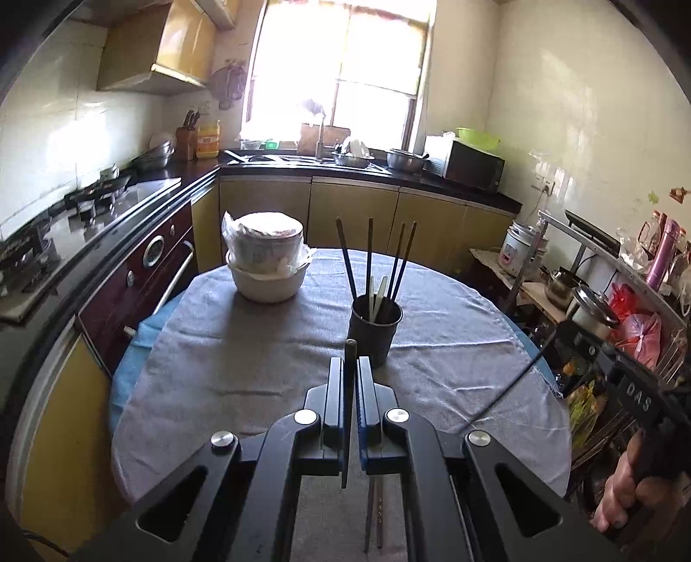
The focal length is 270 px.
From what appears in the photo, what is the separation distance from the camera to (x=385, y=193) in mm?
1199

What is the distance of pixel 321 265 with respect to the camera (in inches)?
27.66

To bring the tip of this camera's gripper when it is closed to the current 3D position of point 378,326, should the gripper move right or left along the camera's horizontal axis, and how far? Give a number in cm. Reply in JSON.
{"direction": "right", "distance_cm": 4.7}

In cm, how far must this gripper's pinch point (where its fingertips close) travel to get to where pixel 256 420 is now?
26.7

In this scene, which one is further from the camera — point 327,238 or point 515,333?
point 327,238

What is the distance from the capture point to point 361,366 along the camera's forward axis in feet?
0.390

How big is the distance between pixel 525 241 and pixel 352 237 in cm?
87.5

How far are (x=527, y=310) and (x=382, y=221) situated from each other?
935mm

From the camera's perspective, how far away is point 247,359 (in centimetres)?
41.1

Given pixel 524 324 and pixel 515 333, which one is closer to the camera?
pixel 515 333

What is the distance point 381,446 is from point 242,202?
4.014ft

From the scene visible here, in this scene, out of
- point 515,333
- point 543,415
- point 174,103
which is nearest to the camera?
point 543,415

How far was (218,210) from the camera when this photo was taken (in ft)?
3.560

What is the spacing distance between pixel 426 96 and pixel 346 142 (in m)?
0.764

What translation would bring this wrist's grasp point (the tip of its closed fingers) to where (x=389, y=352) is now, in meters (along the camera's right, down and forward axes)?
(0.081, 0.066, 0.344)

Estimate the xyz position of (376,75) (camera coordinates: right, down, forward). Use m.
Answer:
(0.212, -1.484, 1.306)

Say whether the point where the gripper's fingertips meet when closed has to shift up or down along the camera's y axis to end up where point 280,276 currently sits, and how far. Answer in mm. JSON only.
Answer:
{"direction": "up", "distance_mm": 71}

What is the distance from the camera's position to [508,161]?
4.500 ft

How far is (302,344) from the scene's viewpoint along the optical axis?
18.07 inches

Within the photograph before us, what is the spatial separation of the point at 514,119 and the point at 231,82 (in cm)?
185.1

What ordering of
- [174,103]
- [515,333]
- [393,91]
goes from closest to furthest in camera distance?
[515,333] < [174,103] < [393,91]

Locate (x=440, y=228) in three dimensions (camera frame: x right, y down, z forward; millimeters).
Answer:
(520, -373, 1352)

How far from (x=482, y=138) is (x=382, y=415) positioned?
1794 mm

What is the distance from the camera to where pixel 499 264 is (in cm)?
123.1

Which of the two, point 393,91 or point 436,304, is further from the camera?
point 393,91

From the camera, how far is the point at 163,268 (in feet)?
1.821

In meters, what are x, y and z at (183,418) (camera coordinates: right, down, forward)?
(-0.229, 0.172, 0.296)
